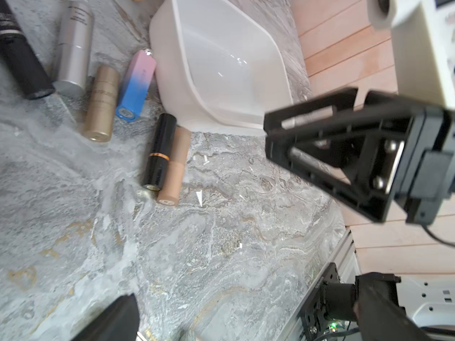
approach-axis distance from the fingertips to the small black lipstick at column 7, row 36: 122 millimeters
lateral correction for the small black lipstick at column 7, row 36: Left
